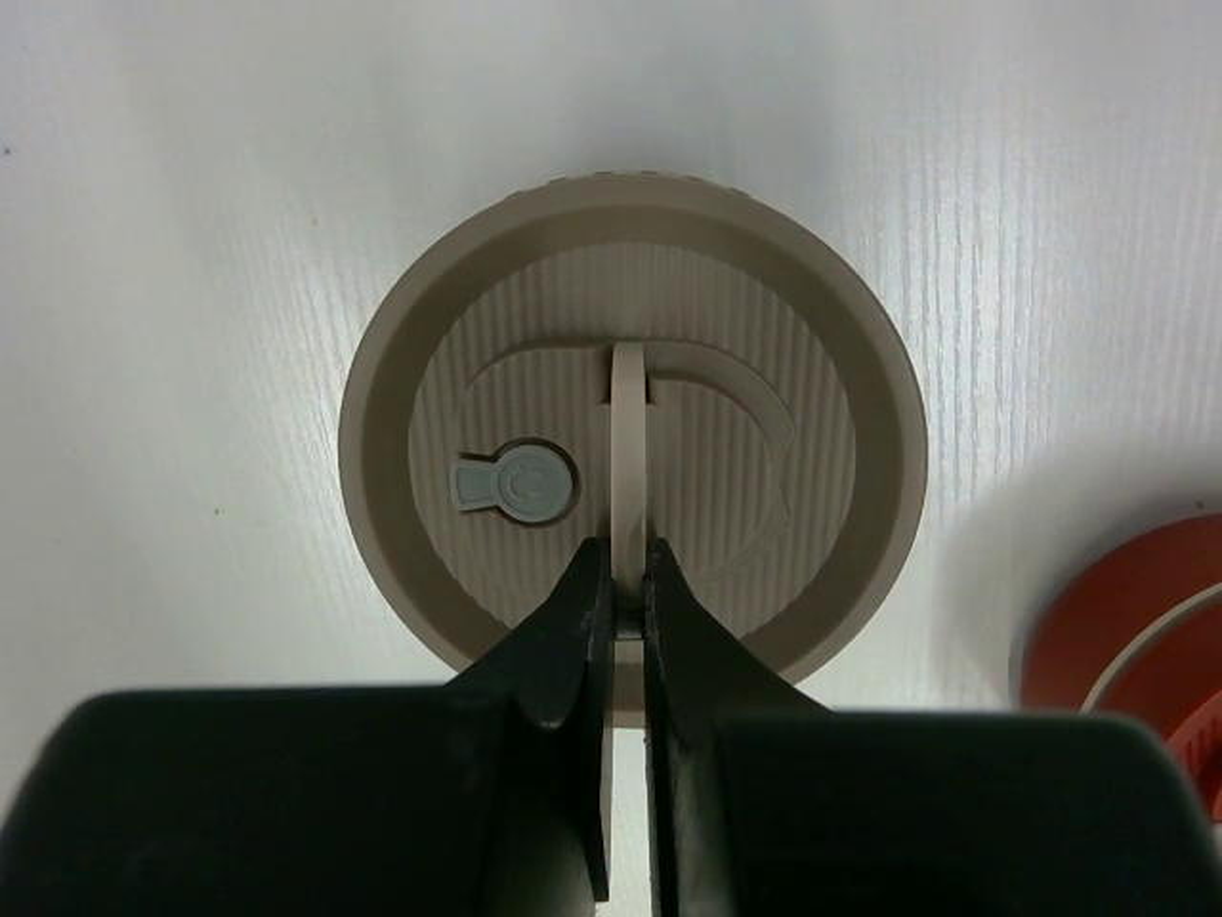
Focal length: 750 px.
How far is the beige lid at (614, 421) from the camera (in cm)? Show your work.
Actual span ≈ 11.1 cm
Opposite edges: (343, 411), (925, 434)
Span in the image = √((925 − 343)² + (434 − 411)²) = 582 px
Distance = focal length × actual span / span in the image = 750 × 11.1 / 582 = 14.3 cm
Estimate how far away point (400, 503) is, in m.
0.149
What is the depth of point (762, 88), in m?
0.189
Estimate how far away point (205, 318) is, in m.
0.214
